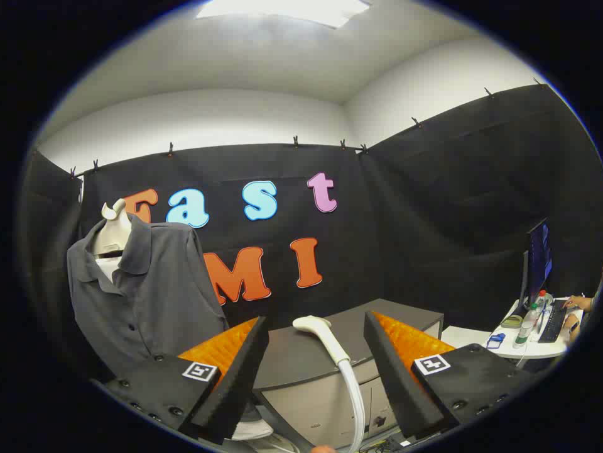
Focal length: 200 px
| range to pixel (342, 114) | 1.99 meters |
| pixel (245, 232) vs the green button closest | Not visible |
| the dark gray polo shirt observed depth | 0.32 meters |
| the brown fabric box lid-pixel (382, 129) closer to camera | Brown fabric box lid not found |
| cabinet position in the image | (308, 371) |
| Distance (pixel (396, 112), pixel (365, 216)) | 1.20 meters |
